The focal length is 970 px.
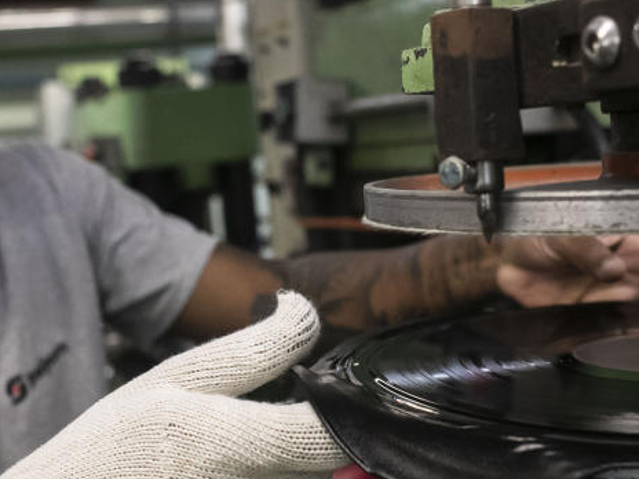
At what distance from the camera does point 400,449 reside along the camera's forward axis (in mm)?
620

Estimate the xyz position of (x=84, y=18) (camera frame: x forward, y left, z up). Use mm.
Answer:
(5071, 1229, 1158)

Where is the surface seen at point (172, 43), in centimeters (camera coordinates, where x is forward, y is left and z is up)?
(464, 70, 94)

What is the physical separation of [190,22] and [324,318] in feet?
14.4

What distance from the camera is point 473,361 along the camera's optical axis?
87cm

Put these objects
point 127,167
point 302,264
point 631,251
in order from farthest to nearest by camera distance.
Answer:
point 127,167, point 302,264, point 631,251

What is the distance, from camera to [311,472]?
755 millimetres

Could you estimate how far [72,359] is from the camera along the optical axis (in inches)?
55.9

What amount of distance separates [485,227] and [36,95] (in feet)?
18.9

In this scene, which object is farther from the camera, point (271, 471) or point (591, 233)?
point (271, 471)

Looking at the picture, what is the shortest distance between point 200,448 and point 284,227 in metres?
1.92

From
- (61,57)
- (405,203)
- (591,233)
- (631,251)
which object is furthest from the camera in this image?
(61,57)

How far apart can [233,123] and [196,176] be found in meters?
0.21

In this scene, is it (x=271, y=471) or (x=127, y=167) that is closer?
(x=271, y=471)

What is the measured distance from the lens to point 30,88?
19.5 ft

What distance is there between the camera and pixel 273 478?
0.75 m

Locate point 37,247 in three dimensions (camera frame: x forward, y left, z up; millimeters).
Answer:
(1461, 420, -11)

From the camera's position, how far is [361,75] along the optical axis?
7.48 feet

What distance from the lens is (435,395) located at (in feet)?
2.38

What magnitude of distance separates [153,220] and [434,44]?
1.05m

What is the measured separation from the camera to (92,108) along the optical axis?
3377 millimetres

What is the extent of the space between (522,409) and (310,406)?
160mm

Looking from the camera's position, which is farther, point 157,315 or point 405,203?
point 157,315
